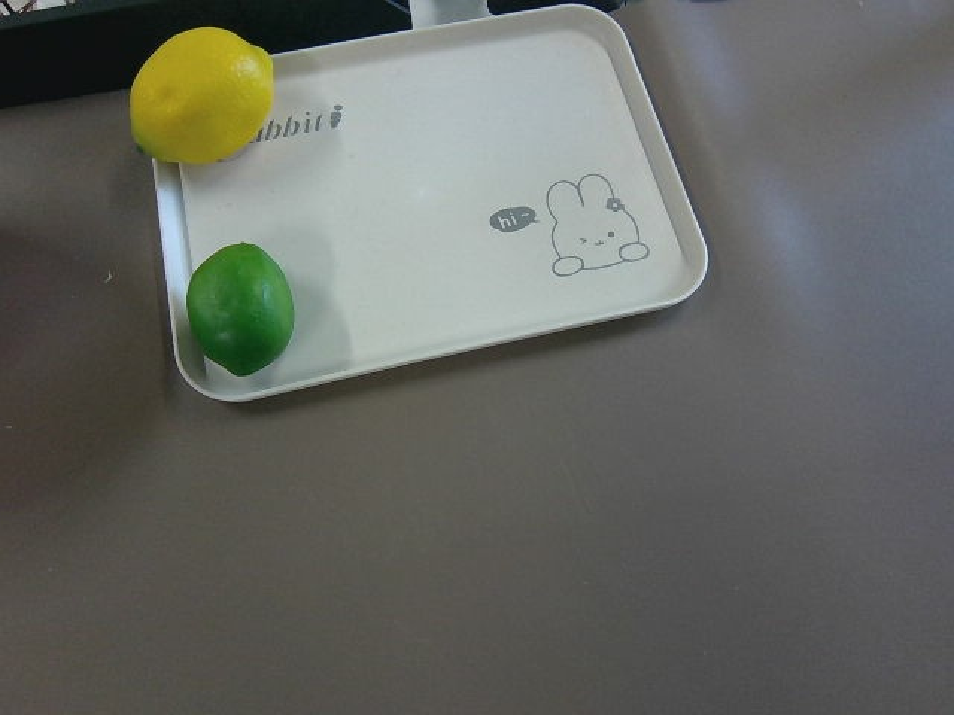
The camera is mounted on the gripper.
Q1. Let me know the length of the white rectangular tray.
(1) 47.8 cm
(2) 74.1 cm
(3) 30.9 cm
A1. (3)

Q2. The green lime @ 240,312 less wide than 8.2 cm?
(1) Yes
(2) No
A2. (1)

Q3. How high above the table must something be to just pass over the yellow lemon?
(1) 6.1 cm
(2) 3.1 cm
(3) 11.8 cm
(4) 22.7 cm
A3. (1)

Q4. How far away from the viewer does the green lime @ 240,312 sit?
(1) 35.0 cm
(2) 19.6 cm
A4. (1)

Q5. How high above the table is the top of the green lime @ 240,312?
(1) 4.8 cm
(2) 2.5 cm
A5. (1)

